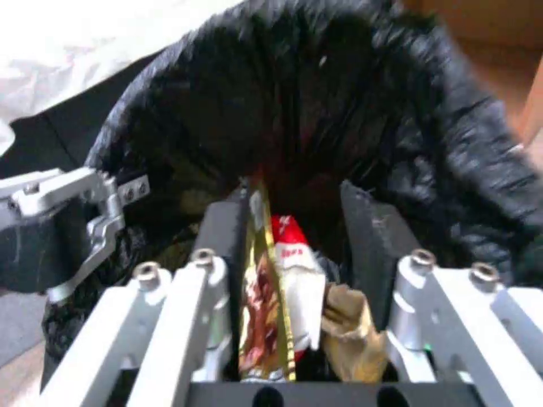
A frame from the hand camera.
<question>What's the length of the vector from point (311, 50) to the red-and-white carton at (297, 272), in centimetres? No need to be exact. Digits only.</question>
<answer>17</answer>
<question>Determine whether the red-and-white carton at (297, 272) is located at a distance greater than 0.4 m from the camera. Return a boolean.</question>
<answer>false</answer>
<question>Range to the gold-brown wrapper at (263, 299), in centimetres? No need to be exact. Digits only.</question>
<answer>27</answer>
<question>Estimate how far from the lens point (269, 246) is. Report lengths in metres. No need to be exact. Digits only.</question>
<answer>0.27</answer>
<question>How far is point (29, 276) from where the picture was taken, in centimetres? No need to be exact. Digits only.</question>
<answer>13</answer>
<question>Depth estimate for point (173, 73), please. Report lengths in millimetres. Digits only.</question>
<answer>195</answer>
